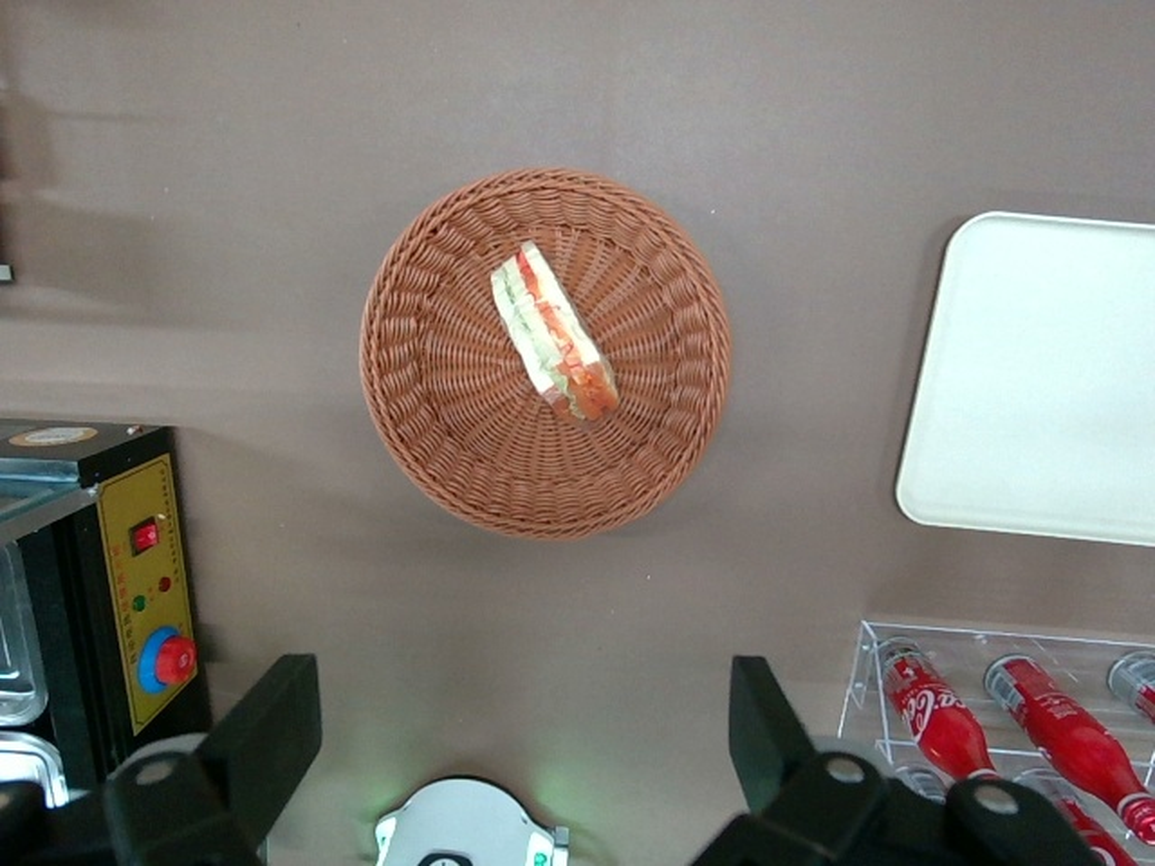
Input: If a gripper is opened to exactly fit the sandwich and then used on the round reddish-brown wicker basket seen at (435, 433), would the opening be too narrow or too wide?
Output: too narrow
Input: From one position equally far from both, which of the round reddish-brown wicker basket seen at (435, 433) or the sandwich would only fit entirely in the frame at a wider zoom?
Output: the round reddish-brown wicker basket
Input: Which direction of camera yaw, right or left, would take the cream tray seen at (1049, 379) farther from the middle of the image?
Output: left
